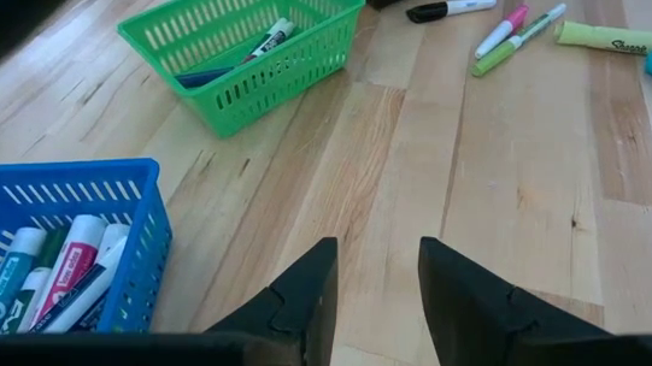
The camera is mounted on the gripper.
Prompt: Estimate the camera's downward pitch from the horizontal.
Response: Around 53°

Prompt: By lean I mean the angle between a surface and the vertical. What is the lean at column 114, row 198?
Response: Around 14°

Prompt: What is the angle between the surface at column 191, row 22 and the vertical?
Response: Around 9°

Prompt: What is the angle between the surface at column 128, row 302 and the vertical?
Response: Around 12°

